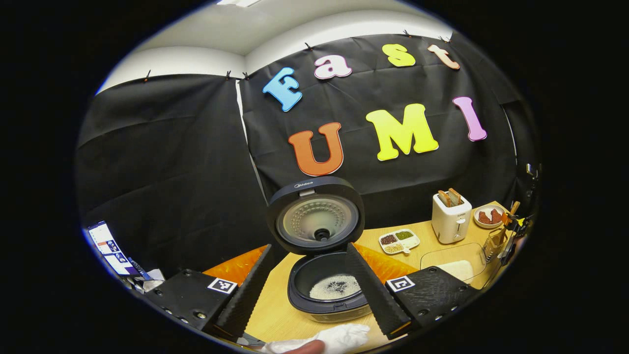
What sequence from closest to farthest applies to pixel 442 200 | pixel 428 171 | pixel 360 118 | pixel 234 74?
pixel 442 200 → pixel 428 171 → pixel 360 118 → pixel 234 74

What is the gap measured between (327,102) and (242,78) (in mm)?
758

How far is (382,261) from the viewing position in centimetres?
9.7

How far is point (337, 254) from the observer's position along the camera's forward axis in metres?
0.354

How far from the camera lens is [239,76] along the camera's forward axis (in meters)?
0.881

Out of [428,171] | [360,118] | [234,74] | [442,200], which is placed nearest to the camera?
[442,200]

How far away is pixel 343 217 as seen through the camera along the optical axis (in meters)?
0.341

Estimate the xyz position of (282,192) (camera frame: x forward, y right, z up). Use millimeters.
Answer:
(300, -59, -33)

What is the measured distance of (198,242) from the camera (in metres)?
0.597

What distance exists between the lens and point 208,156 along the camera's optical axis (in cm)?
72.6

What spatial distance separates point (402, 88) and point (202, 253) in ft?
4.794

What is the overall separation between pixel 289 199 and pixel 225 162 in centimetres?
70.9

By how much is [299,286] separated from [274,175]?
74.3 centimetres

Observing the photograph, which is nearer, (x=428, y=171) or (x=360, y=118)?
(x=428, y=171)

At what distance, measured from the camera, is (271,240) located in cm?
97.7

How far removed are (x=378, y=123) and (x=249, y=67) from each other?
3.895 ft

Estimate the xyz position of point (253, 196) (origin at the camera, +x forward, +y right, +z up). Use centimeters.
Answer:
(93.8, -37.5, -13.6)

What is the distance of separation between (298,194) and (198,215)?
0.693 meters

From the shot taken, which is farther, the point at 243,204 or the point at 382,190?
the point at 243,204

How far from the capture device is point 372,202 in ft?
2.304

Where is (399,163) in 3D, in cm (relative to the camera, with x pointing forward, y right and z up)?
(65.2, 40.5, 7.7)

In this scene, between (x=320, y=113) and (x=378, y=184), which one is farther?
(x=320, y=113)

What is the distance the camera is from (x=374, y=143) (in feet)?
2.276
